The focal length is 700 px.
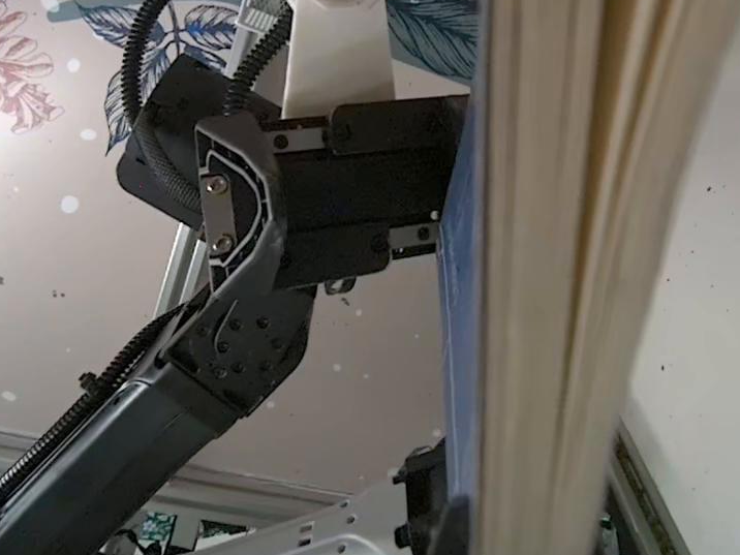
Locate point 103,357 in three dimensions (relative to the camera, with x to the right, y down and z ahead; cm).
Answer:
(-26.2, 6.5, 82.1)

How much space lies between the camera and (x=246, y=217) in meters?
0.29

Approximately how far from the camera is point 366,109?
0.30m

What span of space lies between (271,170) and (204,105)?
13.6cm

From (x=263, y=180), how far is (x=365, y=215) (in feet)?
0.23

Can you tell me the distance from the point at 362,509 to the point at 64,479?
0.556 feet

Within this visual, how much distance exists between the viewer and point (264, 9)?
632mm

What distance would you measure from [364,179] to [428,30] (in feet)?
1.37

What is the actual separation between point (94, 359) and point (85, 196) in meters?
0.16

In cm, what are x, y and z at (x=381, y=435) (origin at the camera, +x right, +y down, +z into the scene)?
(2.3, 16.1, 85.9)

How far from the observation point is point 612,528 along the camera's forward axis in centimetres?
51.5

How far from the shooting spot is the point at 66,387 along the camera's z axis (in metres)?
0.83

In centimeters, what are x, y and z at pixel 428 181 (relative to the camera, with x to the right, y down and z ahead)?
(2.8, -4.1, 31.6)

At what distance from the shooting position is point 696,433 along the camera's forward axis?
1.445 ft

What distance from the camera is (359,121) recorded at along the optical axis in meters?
0.30

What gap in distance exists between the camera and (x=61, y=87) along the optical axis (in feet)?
2.33

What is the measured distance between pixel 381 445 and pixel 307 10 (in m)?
0.64

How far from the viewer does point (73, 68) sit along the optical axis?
70.1cm
